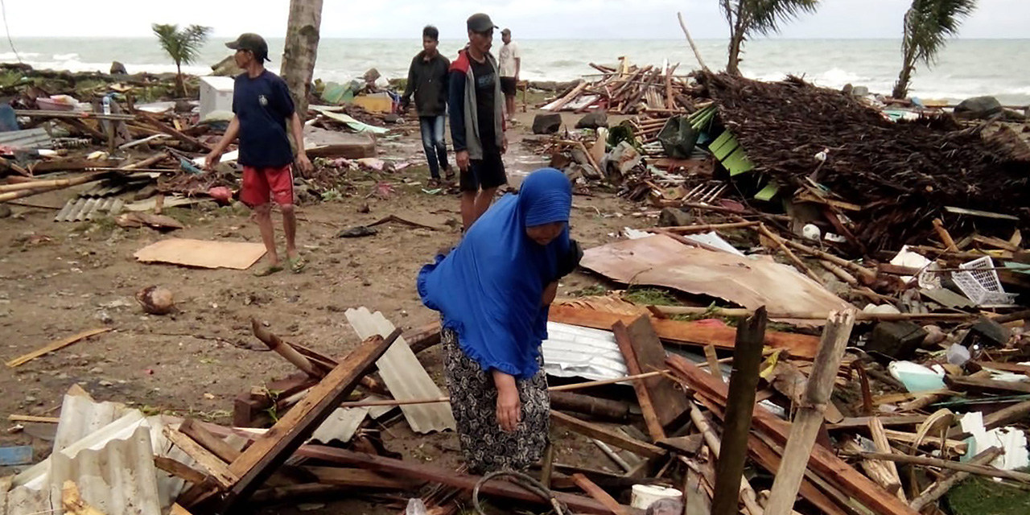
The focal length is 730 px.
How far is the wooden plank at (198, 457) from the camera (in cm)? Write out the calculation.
Edges: (167, 426), (234, 483)
True size: about 34.9 cm
Size in the image = sqrt((234 - 167)^2 + (483 - 426)^2) = 88 px
Depth = focal length * true size / size in the image = 730 * 34.9 / 88 = 289.5 cm
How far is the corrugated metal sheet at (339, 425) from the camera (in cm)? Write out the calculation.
Edges: (310, 440), (367, 409)
True size: about 33.5 cm
Size in the image = sqrt((367 - 310)^2 + (440 - 409)^2) = 65 px
Depth = focal length * true size / size in the image = 730 * 33.5 / 65 = 376.2 cm
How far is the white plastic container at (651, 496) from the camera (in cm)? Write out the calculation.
Edges: (630, 493), (682, 495)
True size: about 22.9 cm
Size in the image = sqrt((682 - 630)^2 + (495 - 493)^2) = 52 px
Depth = focal length * true size / size in the image = 730 * 22.9 / 52 = 321.5 cm
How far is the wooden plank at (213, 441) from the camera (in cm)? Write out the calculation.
Edges: (182, 422), (235, 459)
True size: about 27.2 cm
Size in the image = sqrt((235 - 182)^2 + (459 - 422)^2) = 65 px
Depth = focal length * true size / size in the image = 730 * 27.2 / 65 = 305.5 cm
